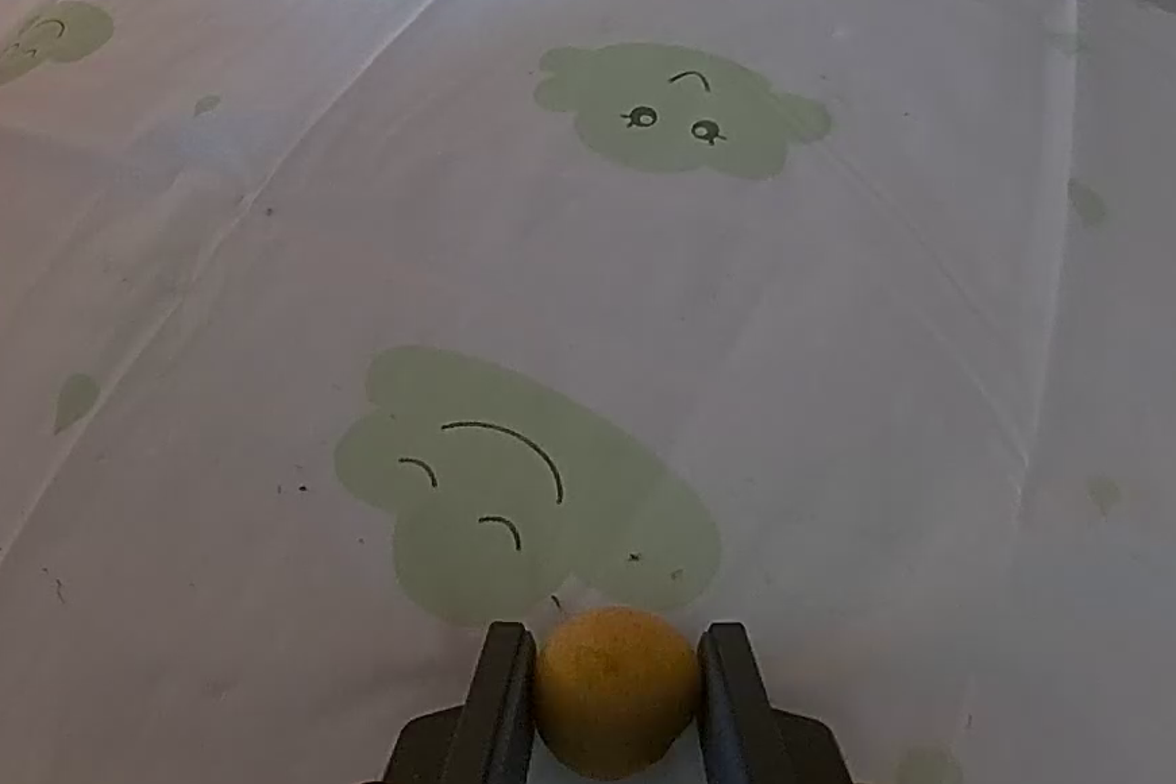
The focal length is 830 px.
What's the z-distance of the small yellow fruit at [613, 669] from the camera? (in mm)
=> 108 millimetres
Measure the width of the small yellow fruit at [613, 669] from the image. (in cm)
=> 2.2 centimetres
